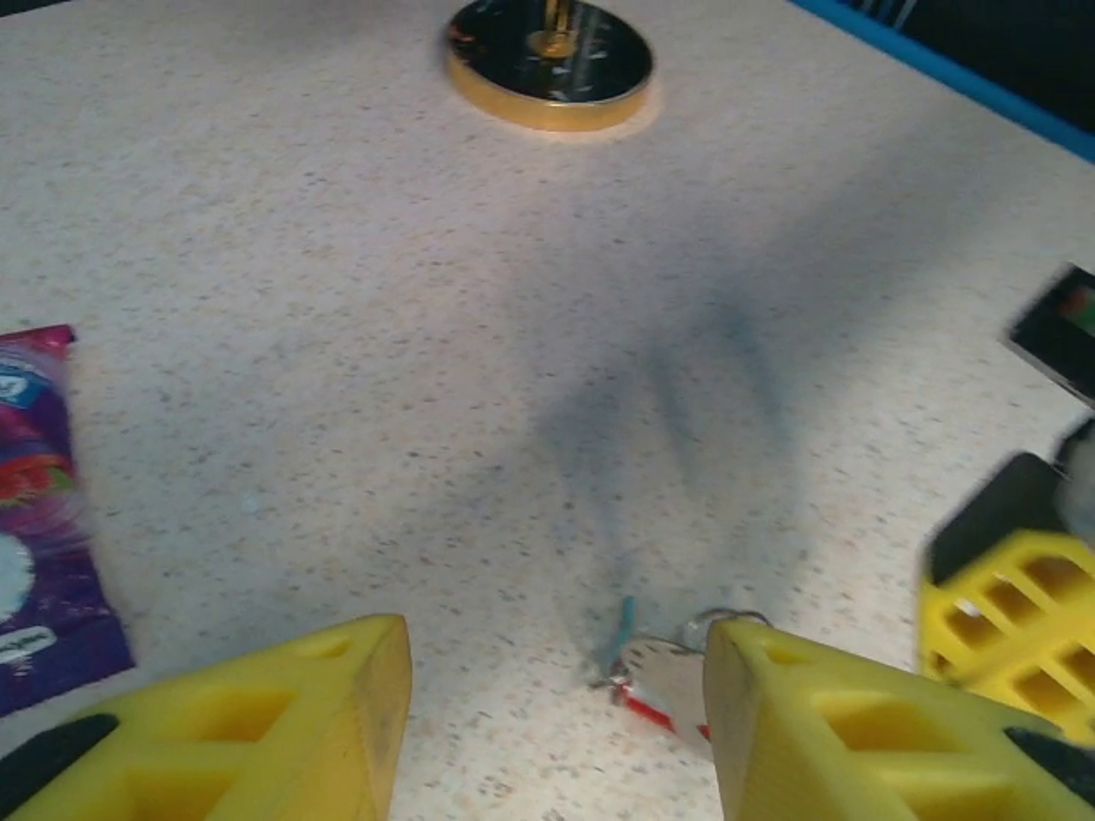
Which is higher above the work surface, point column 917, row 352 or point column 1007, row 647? Of point column 917, row 352 and point column 1007, row 647, point column 1007, row 647 is higher.
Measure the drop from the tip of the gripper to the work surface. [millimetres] The tool tip's height over the work surface is 177 mm.
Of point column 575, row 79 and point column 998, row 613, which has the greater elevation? The one that's higher is point column 998, row 613.
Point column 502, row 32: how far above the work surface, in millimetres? Measured up from the work surface, point column 502, row 32 is at 21 mm.
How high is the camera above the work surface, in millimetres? The lens's height over the work surface is 272 mm.
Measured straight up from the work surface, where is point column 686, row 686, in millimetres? Measured up from the work surface, point column 686, row 686 is at 30 mm.
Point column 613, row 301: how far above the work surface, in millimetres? Relative to the work surface, the height of point column 613, row 301 is 0 mm.
